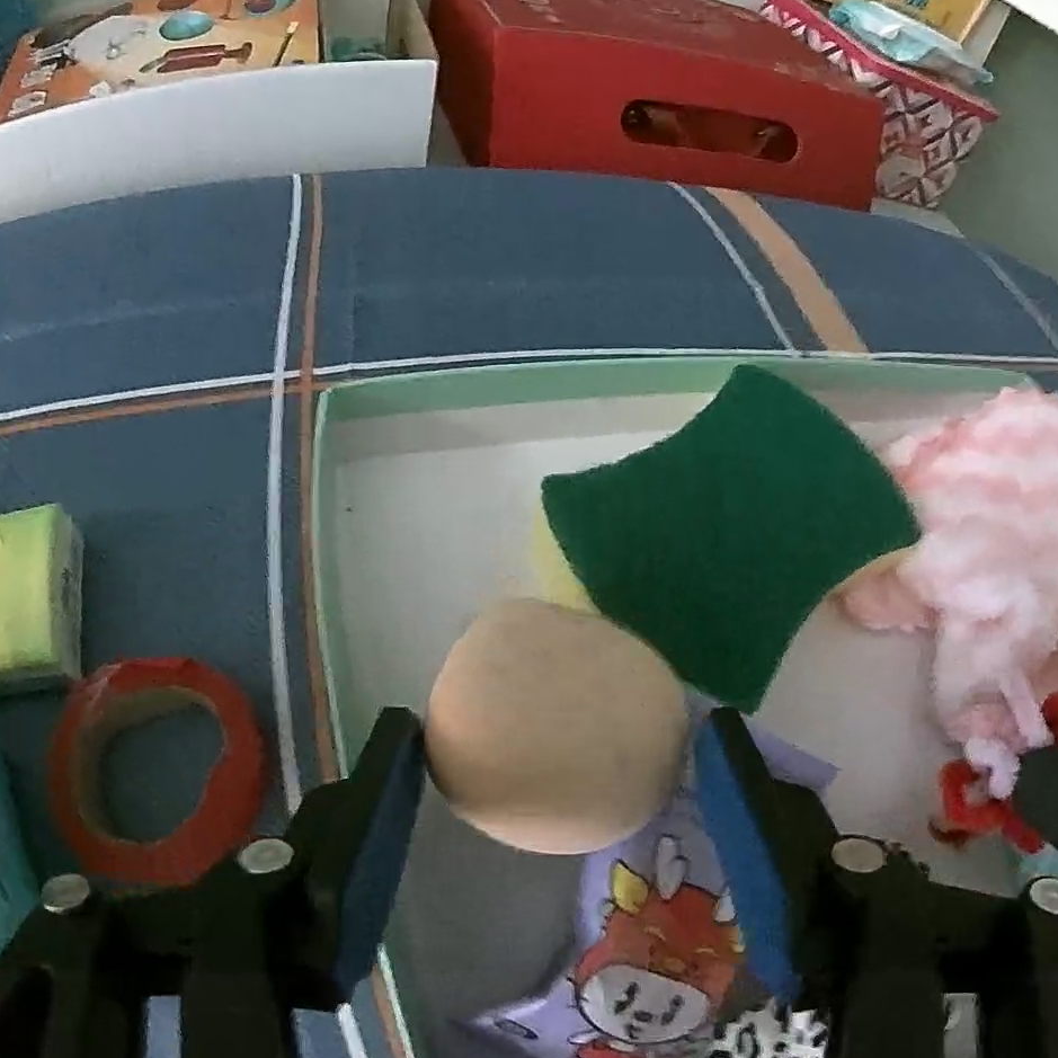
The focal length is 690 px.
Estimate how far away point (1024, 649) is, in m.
0.156
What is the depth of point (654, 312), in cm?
26.9
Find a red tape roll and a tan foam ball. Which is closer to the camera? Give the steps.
Red tape roll: at (135, 691), depth ≈ 14.1 cm
Tan foam ball: at (554, 717), depth ≈ 11.2 cm
Compare the depths: 11.2 < 14.1
Closer to the camera: tan foam ball
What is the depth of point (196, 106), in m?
0.272
